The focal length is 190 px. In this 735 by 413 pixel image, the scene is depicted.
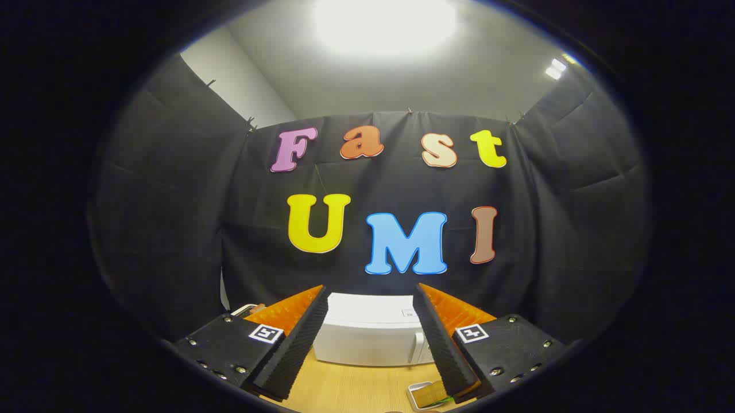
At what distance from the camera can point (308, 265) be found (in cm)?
76.6

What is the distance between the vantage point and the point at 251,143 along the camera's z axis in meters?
0.962

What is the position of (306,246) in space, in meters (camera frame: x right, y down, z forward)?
(-0.289, 0.165, 0.778)

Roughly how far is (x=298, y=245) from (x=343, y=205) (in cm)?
28.6

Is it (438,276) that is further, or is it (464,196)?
(464,196)

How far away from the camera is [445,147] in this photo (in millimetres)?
857

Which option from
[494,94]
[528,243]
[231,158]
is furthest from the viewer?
[494,94]

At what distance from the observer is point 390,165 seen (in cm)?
84.7

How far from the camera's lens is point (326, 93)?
72.11 inches

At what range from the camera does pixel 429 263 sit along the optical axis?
0.723 meters

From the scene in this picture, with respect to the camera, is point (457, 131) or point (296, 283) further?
point (457, 131)

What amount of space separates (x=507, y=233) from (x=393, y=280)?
59.3 cm

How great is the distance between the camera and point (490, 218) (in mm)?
744

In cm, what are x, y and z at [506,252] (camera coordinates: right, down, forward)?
(63.6, 21.1, 71.3)

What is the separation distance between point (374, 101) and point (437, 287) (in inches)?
93.00

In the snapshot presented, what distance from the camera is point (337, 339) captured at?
1.348 feet

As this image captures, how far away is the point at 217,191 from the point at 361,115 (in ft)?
3.190

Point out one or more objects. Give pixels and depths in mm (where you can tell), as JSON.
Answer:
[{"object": "black cloth wall", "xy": [172, 229]}, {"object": "white microwave", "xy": [367, 332], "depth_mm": 416}, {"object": "small white tray", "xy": [414, 388]}, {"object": "wooden worktop", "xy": [356, 390]}]
